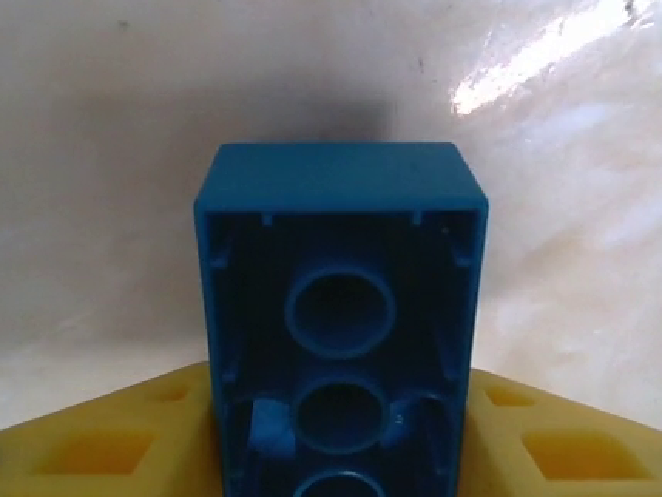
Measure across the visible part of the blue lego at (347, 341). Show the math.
True size ≈ 3.2 cm
Edges: (209, 341), (471, 341)
Apparent size = 471 − 209 = 262 px
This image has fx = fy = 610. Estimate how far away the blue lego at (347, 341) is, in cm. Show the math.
Depth = focal length × true size / apparent size = 610 × 3.2 / 262 = 7.5 cm
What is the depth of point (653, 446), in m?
0.07
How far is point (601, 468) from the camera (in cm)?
7.0
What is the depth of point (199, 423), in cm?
7.3
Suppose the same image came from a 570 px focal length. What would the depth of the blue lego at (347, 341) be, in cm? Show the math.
Depth = focal length × true size / apparent size = 570 × 3.2 / 262 = 7.0 cm
